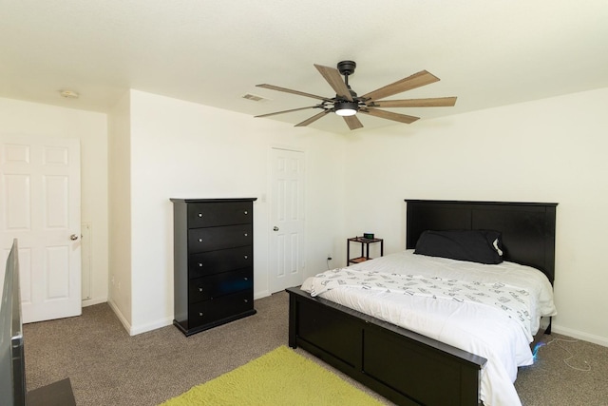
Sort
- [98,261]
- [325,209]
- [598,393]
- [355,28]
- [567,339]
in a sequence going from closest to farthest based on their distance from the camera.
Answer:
1. [355,28]
2. [598,393]
3. [567,339]
4. [98,261]
5. [325,209]

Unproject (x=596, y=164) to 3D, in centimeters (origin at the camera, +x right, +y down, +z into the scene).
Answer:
(283, -38, 300)

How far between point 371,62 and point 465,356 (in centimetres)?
206

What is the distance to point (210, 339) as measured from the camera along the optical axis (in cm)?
300

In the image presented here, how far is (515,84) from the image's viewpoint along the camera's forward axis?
112 inches

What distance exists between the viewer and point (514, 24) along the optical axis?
1864 millimetres

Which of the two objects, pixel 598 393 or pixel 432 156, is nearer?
pixel 598 393

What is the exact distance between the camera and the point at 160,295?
331 centimetres

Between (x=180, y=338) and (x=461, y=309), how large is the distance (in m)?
2.55

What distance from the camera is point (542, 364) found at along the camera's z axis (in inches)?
103

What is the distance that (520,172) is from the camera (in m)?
3.44

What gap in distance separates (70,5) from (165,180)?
183cm

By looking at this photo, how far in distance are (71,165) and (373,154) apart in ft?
13.0

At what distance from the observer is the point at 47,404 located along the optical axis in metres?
1.23

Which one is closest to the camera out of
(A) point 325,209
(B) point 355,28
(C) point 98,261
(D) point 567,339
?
(B) point 355,28

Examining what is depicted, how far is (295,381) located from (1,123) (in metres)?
3.96

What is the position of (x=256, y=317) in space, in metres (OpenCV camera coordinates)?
(-0.54, 1.31, 3.55)

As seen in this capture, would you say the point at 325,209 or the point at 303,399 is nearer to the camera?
the point at 303,399

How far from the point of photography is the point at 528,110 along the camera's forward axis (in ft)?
11.0

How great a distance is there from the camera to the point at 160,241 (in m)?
3.30

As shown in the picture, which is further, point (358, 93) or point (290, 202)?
point (290, 202)

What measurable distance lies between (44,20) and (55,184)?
229 centimetres

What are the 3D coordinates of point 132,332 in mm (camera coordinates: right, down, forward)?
(-1711, 1289, 3090)
